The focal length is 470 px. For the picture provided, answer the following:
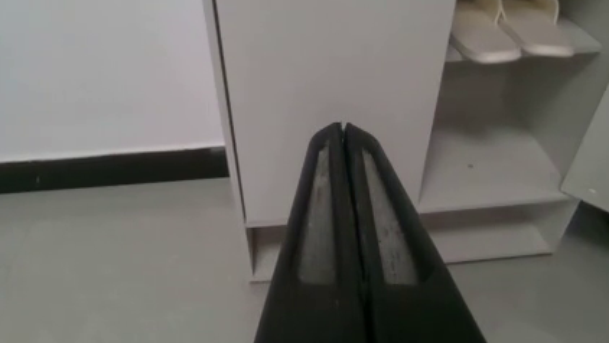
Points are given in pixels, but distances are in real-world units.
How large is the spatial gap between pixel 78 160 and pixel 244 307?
0.41m

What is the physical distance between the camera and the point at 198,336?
0.71 m

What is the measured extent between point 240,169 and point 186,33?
295 millimetres

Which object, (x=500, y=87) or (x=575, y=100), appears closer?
(x=575, y=100)

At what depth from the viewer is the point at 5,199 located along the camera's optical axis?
2.936 feet

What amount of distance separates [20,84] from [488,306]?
82.4 cm

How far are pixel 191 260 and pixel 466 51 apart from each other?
21.06 inches

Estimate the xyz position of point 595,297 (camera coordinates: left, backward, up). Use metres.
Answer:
(-0.456, -0.748, -0.198)

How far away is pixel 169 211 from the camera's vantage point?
87.0cm

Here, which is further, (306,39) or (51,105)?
(51,105)

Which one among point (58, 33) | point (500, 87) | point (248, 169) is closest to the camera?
point (248, 169)

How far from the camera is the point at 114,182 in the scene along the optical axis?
906mm

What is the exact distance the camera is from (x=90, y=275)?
0.78 m

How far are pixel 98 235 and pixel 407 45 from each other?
624 mm

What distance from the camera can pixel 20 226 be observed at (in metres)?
0.85

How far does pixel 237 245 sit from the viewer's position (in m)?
0.82

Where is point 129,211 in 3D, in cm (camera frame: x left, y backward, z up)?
(31.9, -87.1, -7.2)

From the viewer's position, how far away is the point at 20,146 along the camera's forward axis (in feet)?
2.78

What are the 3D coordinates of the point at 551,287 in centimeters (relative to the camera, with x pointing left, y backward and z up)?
(-39.3, -76.0, -18.4)

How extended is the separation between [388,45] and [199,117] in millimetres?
445

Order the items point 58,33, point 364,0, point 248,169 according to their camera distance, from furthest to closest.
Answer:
point 58,33
point 248,169
point 364,0

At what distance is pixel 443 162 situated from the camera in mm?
757

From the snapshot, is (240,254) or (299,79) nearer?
(299,79)
